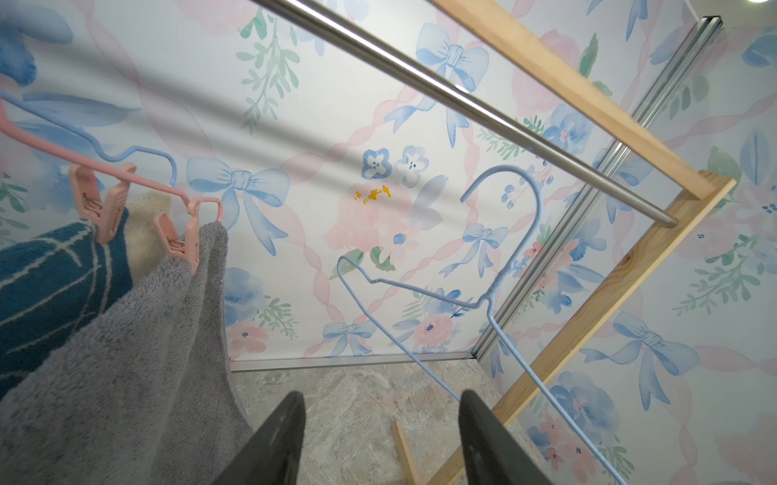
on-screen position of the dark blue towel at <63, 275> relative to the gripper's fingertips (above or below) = above
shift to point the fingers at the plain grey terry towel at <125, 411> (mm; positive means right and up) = (-169, -82)
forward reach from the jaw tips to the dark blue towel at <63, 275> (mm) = 100
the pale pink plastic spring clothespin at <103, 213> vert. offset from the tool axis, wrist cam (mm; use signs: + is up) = 17
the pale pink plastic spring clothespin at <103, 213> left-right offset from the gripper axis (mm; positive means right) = -211
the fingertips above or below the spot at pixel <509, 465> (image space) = above
